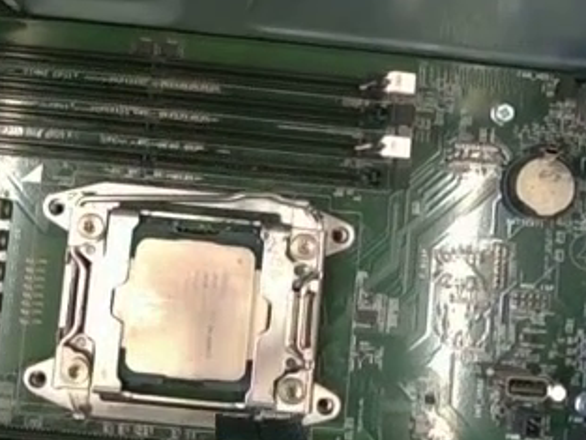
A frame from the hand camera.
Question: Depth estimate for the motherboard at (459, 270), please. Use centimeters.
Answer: About 25.1 centimeters.

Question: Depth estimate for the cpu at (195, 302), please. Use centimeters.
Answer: About 23.9 centimeters.

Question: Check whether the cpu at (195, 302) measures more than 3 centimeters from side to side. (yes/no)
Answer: Yes.

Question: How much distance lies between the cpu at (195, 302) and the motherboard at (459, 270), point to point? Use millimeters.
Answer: About 90 millimeters.

